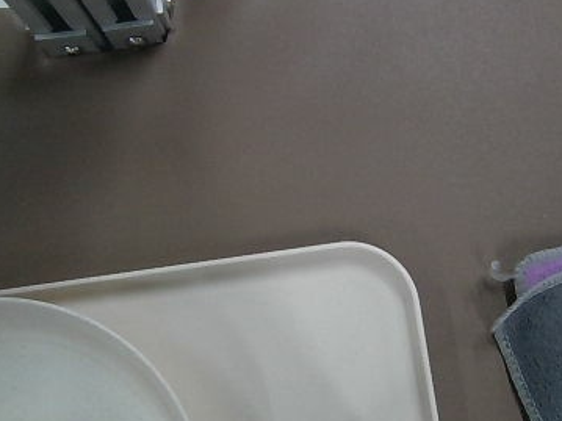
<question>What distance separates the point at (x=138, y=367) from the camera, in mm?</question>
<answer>347</answer>
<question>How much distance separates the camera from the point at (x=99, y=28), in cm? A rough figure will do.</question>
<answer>38</answer>
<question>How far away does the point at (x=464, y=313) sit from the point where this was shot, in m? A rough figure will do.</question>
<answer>0.36</answer>
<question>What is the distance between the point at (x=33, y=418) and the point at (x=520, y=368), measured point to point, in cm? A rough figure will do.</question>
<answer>24</answer>
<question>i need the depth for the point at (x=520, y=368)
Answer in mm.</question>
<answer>345</answer>
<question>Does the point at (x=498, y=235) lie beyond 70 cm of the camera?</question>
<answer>no</answer>
